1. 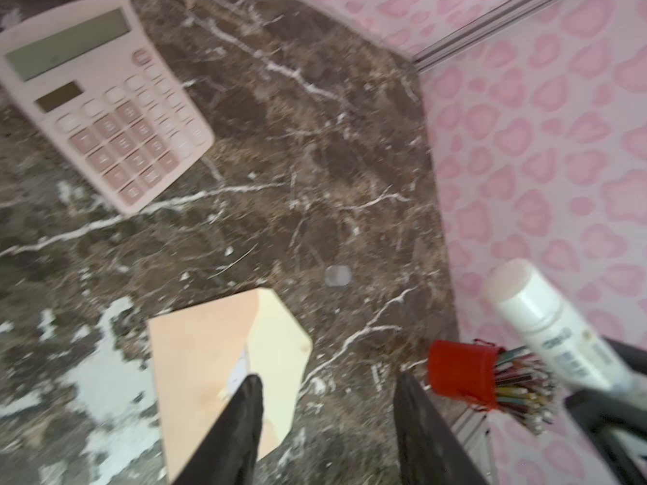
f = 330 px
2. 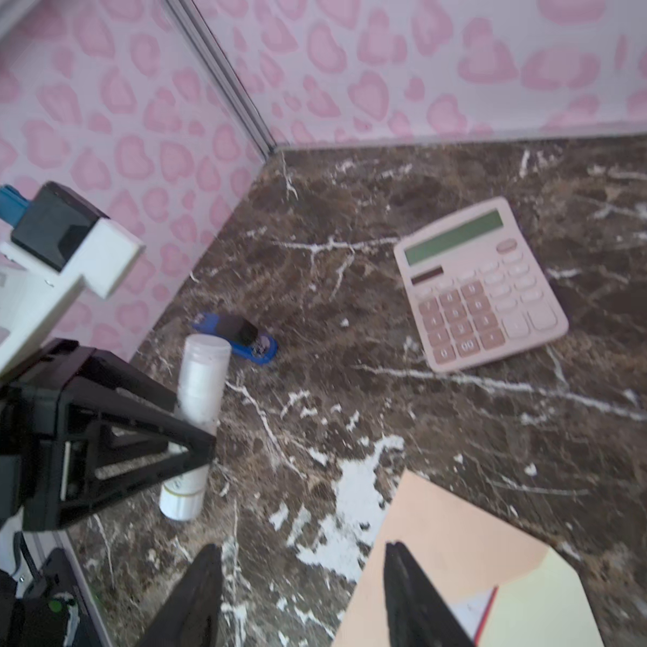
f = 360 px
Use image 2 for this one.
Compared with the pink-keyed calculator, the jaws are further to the left in the image.
